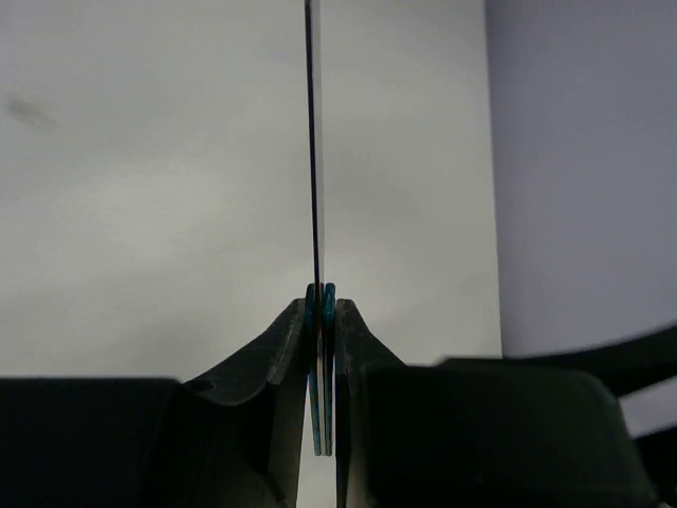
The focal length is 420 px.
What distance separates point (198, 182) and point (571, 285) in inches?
24.50

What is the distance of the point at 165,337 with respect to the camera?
0.298 meters

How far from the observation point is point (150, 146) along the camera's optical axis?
0.926 ft

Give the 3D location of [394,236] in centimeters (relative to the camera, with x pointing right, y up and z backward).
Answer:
(7.1, 2.9, -49.4)

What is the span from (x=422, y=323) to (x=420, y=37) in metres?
0.365

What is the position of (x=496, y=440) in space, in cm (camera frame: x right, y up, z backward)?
(1.2, -1.3, -3.1)

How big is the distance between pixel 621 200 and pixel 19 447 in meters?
0.728

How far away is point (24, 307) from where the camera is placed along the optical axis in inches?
9.28

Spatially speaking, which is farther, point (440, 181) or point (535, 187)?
point (535, 187)

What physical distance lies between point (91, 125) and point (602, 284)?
27.74 inches

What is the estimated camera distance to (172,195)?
296 mm

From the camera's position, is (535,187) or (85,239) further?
(535,187)

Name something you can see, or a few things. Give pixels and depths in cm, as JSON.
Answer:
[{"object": "teal utensil", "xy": [314, 189], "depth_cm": 39.6}]

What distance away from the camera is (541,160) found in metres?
0.656

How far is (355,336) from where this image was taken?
0.343ft

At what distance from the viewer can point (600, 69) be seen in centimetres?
57.4

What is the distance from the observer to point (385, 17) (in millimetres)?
462

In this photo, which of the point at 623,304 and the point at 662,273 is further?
the point at 623,304
